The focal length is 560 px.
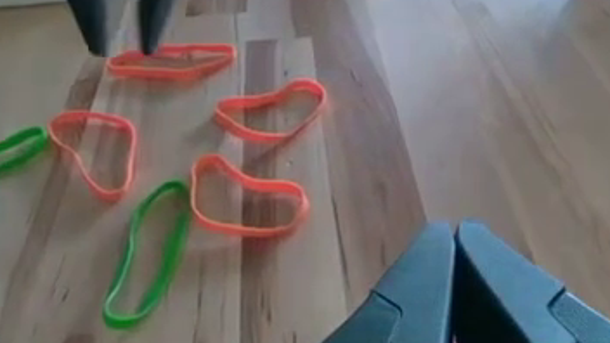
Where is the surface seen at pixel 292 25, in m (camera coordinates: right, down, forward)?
(-0.008, -0.104, 0.400)

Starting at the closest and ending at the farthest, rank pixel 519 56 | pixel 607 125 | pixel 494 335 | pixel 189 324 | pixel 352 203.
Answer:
pixel 494 335, pixel 189 324, pixel 352 203, pixel 607 125, pixel 519 56

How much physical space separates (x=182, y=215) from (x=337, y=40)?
16.7cm

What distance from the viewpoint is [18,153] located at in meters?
0.328

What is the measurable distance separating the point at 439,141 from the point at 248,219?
4.36 inches

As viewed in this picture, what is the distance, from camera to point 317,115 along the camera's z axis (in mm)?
329

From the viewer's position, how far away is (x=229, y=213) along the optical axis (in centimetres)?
28.3

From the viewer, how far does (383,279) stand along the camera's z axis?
77 mm

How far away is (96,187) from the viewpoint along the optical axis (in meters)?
0.299

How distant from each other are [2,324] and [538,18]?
1.189 ft

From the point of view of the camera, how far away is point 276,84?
0.352 m

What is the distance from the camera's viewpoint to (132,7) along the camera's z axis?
0.433 m

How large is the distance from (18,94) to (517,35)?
32.0 cm

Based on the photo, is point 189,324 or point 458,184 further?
point 458,184

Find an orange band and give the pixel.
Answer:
[168, 61]

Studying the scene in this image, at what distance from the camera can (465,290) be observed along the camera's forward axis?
0.084 metres

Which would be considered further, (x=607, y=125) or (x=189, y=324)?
(x=607, y=125)

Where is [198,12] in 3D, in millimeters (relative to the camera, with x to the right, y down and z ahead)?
(-75, -115, 419)
